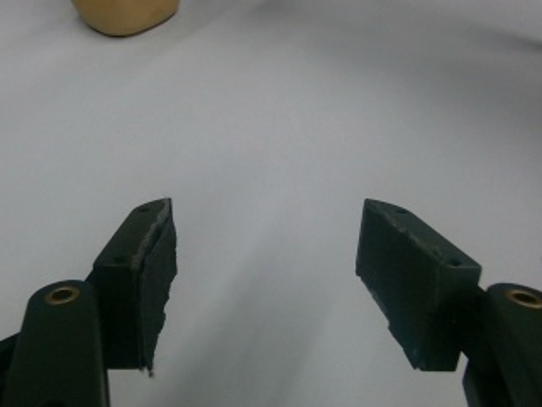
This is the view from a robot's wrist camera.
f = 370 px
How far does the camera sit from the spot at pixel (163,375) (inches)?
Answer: 5.9in
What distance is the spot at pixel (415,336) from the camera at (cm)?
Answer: 8.0cm
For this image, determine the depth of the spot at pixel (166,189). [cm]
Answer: 20.2cm
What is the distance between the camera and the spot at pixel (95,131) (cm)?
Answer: 21.7cm
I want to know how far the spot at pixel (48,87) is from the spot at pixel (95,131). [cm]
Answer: 5.5cm
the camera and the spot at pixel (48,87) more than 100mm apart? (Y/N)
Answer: Y
